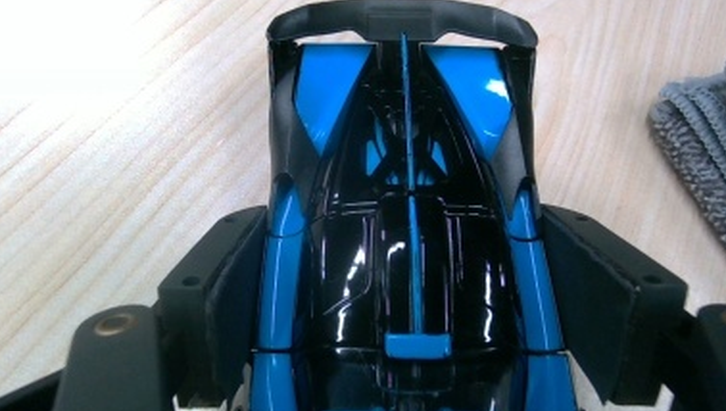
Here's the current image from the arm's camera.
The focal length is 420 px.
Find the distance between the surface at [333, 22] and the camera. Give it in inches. 3.6 inches.
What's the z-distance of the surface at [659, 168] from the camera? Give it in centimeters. 13.1 centimeters.
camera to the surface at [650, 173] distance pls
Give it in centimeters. 13.0 centimeters.
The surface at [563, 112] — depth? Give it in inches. 5.5 inches.
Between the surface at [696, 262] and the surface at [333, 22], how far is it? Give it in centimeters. 11.9 centimeters.
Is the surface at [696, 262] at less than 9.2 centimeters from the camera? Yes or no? No.
